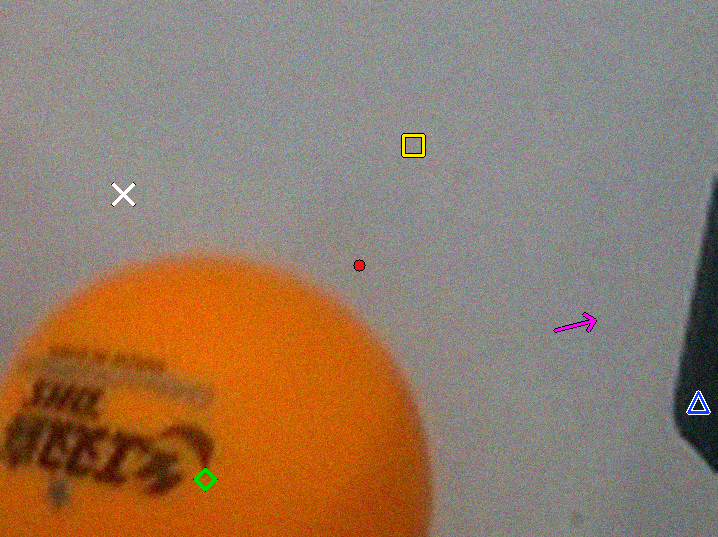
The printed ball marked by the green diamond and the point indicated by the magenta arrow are 8.1 centimetres apart.
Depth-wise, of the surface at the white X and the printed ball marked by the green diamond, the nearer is the printed ball marked by the green diamond.
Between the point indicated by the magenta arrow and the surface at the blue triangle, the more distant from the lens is the point indicated by the magenta arrow.
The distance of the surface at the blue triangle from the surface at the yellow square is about 7.0 centimetres.
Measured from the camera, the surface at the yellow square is 16.7 centimetres away.
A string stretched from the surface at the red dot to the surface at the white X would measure 3.1 centimetres.
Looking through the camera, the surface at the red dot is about 15.3 centimetres away.
